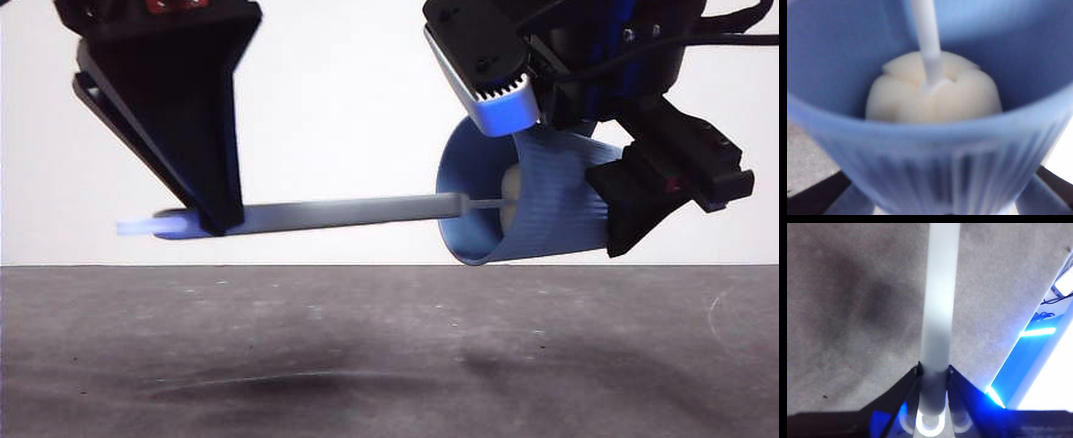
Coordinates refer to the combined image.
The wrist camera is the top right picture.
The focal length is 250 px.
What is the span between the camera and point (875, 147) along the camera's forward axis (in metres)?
0.052

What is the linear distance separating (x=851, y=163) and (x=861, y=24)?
0.057 metres

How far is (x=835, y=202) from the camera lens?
8.3 cm

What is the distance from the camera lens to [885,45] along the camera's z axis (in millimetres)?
108

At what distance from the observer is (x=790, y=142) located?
18.8 centimetres

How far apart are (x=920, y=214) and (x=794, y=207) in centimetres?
3.3

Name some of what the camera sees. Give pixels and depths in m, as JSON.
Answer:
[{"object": "cup", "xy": [947, 164], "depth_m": 0.054}]

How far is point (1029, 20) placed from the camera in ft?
0.290

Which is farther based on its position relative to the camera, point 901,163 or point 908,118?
point 908,118

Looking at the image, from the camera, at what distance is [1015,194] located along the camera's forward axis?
81 mm

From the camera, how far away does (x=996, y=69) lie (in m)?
0.110

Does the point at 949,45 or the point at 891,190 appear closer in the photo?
the point at 891,190

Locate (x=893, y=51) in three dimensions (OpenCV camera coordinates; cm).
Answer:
(-1.6, -2.5, 11.2)

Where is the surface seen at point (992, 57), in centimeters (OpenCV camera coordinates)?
(2.8, -2.2, 10.8)

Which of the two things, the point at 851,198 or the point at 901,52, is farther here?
the point at 901,52

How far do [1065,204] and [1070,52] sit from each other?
0.155ft

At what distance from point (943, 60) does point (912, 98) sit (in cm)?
2.4

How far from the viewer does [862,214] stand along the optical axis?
0.338 feet
